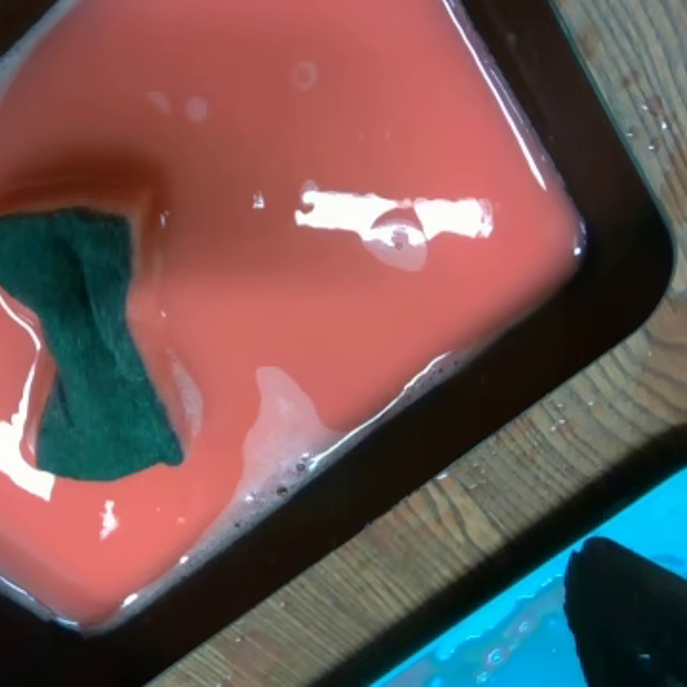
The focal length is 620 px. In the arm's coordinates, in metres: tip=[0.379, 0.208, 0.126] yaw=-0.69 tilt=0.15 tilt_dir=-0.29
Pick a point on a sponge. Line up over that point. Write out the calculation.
Sponge: at (52, 254)
Spot straight below the gripper: (215, 302)
Error right in the image ≈ -0.046 m
Error up in the image ≈ 0.024 m
Image right, in the arm's axes = (cos(yaw), sin(yaw)) = (cos(-0.69), sin(-0.69)) = (0.771, -0.637)
Image up, in the arm's axes = (-sin(yaw), cos(yaw)) = (0.637, 0.771)
Move = error right × image right + error up × image up = -0.046 × (0.771, -0.637) + 0.024 × (0.637, 0.771) = (-0.020, 0.048) m
Goal = tip + move = (0.379, 0.208) + (-0.020, 0.048) = (0.359, 0.256) m
Distance to move = √((-0.020)² + 0.048²) = 0.052 m
Lined up already (within 0.02 m)? 0.052 ≥ 0.02, so no
